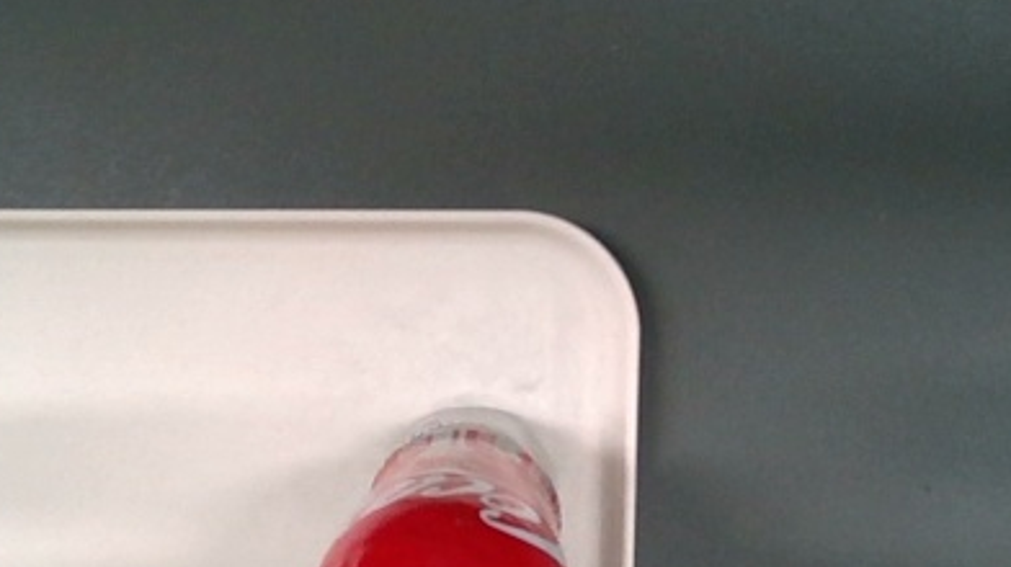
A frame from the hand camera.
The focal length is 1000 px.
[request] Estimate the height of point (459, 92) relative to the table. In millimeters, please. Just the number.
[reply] 0
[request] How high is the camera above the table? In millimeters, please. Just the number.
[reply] 285
